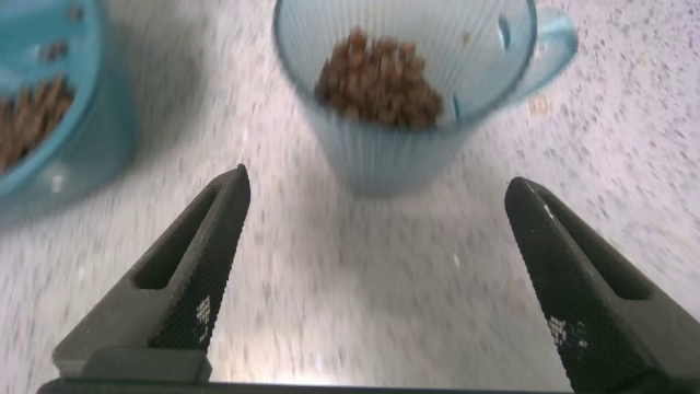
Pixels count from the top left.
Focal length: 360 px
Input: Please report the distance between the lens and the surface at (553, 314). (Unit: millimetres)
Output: Roughly 93 millimetres from the viewpoint.
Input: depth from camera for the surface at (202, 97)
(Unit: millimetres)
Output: It's roughly 229 millimetres from the lens.
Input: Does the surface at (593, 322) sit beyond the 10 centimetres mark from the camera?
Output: no
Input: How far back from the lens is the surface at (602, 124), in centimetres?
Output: Roughly 22.0 centimetres from the viewpoint.
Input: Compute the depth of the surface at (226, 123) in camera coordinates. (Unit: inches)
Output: Maybe 8.8 inches.
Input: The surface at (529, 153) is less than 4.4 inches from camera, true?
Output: no
